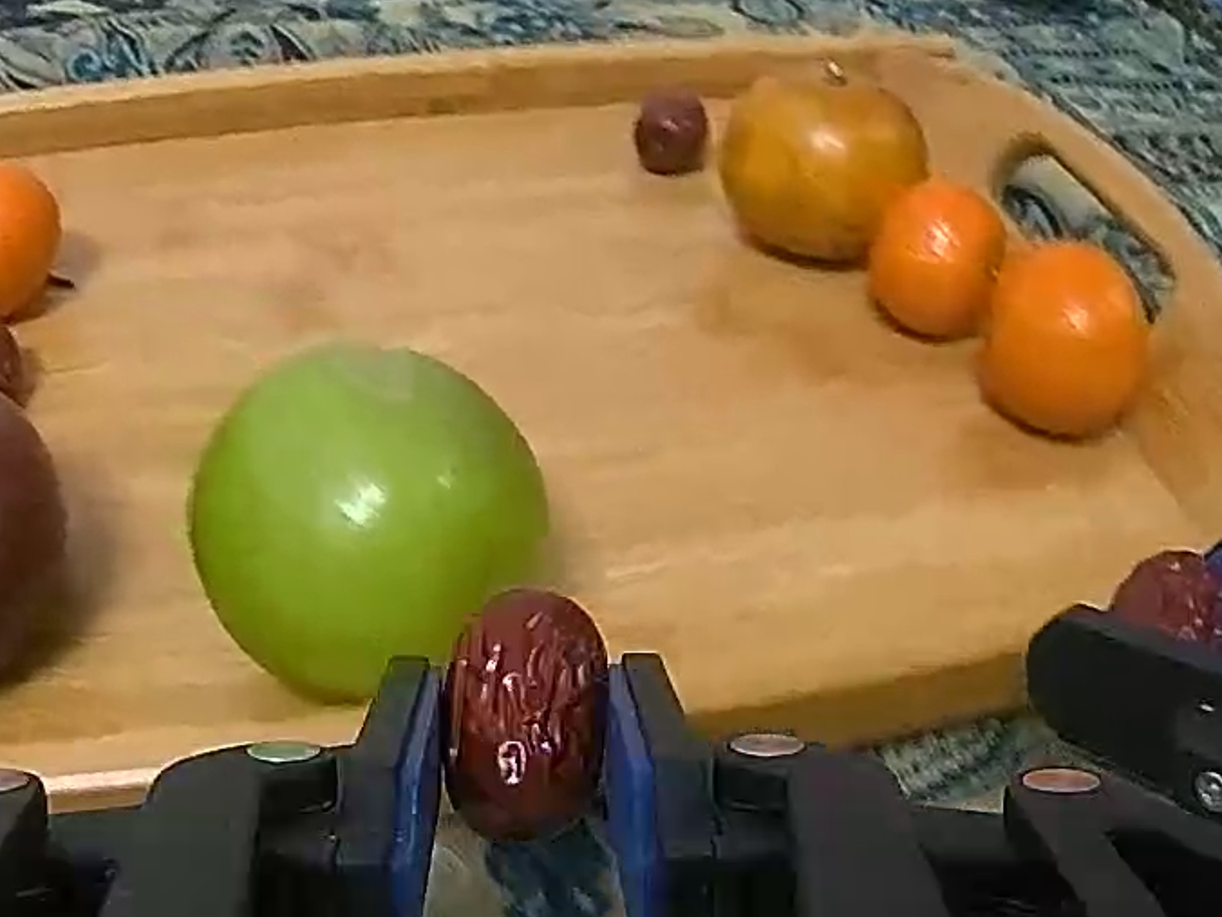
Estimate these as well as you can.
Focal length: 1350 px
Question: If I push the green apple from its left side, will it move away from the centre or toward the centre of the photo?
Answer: Toward the centre.

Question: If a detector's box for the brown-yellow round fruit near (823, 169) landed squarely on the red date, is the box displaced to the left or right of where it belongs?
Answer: Left.

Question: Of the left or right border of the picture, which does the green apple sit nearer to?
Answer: Left.

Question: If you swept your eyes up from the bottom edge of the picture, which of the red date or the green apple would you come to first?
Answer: The red date.

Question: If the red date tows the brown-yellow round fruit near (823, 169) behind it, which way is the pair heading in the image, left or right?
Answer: Left.

